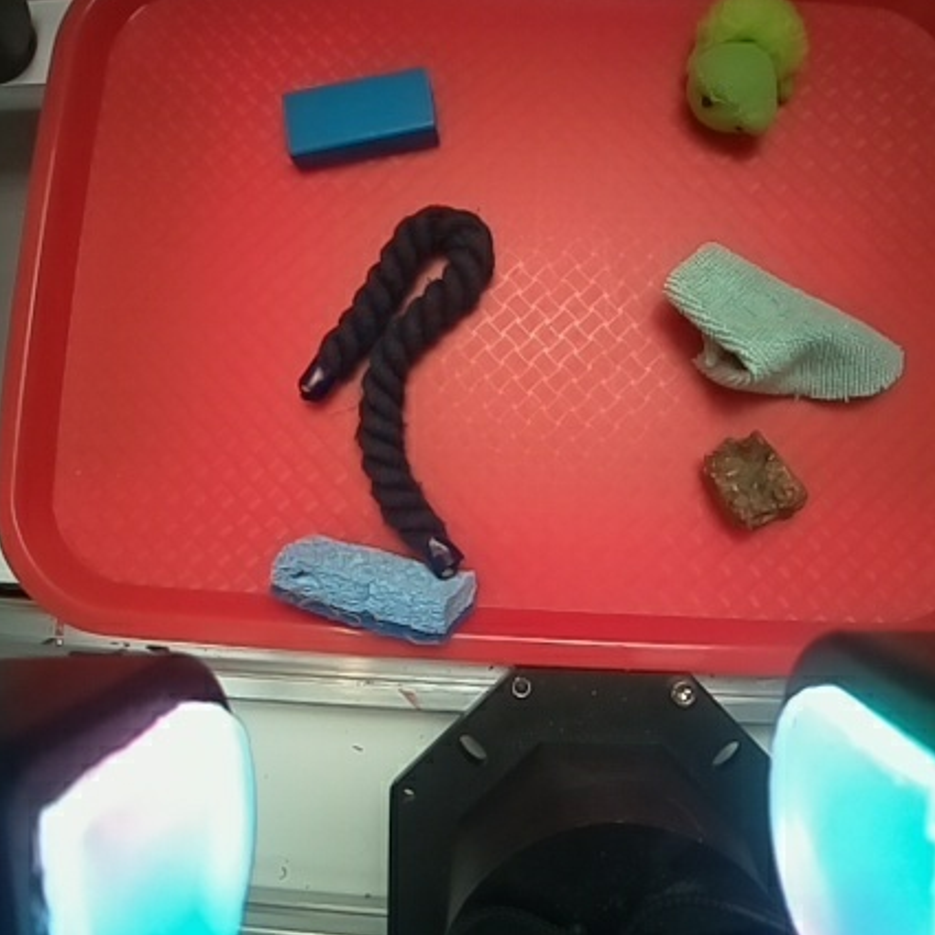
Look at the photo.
the blue sponge at (370, 586) aperture needed (meters): 0.03
the bright blue block at (361, 115) aperture needed (meters): 0.03
the blue sponge at (370, 586) longest dimension (meters): 0.07
the bright blue block at (361, 115) real-world length (meters): 0.06
measured depth of the bright blue block at (361, 115) (meters): 0.29
the green plush toy at (742, 53) z distance from camera (meters): 0.27
